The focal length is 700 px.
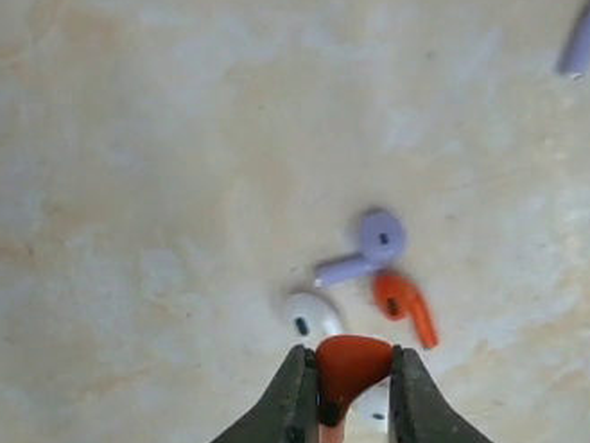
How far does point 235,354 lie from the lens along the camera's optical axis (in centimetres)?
23.4

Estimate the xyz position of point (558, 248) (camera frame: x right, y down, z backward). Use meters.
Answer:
(0.089, 0.009, -0.230)

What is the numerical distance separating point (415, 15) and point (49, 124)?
0.115 metres

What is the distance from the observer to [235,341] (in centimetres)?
23.3

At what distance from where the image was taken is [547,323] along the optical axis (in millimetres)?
235

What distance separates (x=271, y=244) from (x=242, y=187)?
0.80 inches

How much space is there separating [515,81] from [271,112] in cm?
7.7

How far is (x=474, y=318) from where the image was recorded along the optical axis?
0.234m

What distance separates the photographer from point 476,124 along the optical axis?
0.222 metres

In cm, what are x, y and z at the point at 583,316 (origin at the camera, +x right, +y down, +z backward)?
(10.1, 3.3, -23.5)

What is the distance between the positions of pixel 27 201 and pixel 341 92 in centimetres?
10.2

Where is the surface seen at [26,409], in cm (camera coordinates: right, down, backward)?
(-8.9, 6.3, -23.5)

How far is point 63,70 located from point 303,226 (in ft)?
0.278

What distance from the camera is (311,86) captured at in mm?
218

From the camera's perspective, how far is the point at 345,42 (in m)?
0.216

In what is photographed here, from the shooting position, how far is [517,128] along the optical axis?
0.222m

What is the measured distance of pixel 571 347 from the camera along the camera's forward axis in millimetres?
237
